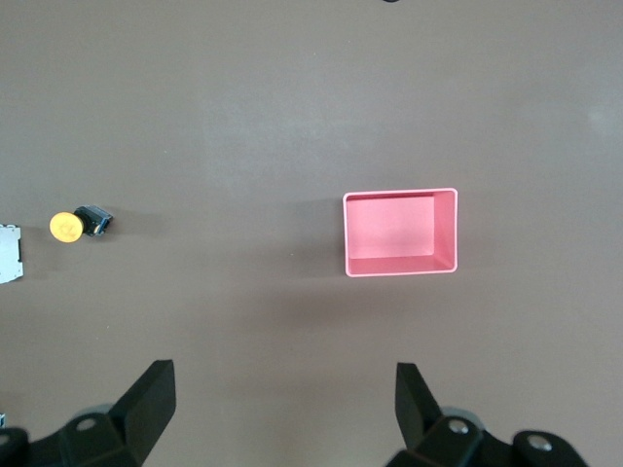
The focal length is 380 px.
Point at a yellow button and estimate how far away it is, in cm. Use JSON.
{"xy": [65, 224], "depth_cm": 47.2}
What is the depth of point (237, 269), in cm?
55.8
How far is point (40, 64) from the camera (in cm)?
51.8
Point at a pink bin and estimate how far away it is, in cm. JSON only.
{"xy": [399, 233], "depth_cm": 54.9}
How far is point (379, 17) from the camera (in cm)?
50.8
